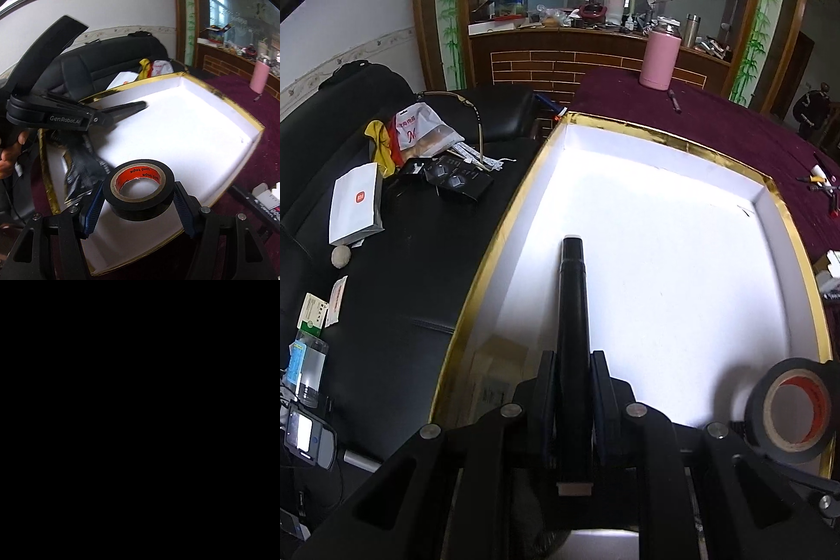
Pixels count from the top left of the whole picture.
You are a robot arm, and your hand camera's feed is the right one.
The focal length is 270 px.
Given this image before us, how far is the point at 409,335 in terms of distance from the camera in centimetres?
49.6

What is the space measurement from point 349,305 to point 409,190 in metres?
0.419

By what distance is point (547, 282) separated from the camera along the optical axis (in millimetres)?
165

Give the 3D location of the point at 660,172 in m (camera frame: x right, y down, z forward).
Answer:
(0.100, -0.110, 0.236)

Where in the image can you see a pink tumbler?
[659,60]

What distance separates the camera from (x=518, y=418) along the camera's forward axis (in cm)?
7.4

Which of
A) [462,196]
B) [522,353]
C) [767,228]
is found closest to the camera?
[522,353]

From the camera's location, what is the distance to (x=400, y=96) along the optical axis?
78.9 centimetres

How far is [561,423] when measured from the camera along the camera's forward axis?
3.79 inches

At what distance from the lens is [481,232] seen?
639mm

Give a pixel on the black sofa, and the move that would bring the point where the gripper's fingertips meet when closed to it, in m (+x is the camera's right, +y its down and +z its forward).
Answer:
(401, 302), offset (-0.374, 0.008, 0.405)

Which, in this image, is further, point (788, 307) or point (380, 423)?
point (380, 423)

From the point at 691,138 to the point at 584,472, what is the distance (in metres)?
0.404

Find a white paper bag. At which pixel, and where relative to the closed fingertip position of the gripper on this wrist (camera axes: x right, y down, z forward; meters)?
(355, 209), offset (-0.586, -0.243, 0.436)

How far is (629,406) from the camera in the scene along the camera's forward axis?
0.077m

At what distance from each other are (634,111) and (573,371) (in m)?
0.392

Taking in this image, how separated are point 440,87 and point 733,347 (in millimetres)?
1658

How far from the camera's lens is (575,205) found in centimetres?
20.2

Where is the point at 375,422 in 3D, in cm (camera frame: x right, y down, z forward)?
(-38.8, 28.6, 38.9)

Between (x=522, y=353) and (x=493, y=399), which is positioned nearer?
(x=493, y=399)
